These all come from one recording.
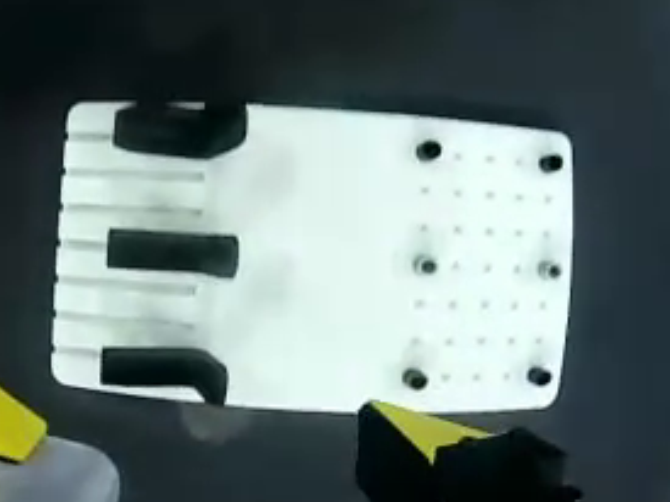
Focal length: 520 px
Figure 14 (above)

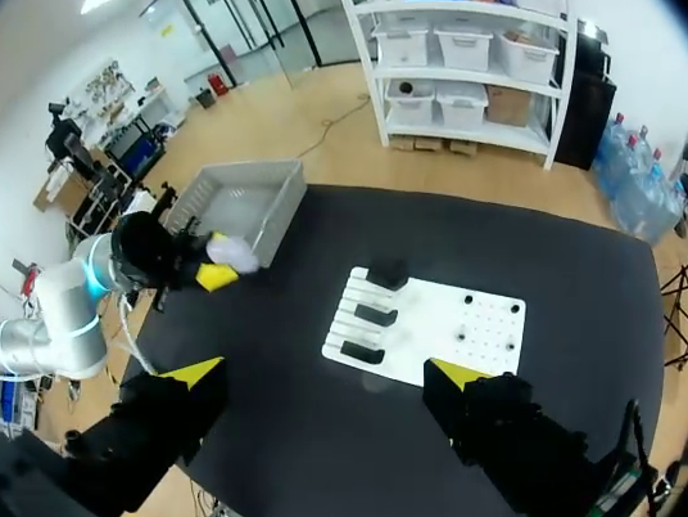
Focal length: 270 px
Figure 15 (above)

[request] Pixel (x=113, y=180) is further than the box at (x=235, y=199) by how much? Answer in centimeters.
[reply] about 91 cm
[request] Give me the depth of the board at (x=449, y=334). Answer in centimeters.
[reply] about 36 cm
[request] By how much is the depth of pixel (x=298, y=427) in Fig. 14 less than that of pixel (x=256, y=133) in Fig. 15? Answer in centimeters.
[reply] 209 cm
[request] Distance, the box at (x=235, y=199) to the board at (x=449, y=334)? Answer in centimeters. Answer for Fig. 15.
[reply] about 60 cm
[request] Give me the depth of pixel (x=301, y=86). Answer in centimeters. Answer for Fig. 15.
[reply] about 270 cm
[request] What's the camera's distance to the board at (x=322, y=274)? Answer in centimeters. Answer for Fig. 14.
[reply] about 27 cm
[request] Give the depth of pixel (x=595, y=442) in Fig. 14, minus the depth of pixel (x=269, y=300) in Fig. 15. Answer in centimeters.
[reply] -18 cm
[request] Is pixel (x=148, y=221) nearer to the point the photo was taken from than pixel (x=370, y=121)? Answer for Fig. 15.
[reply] yes
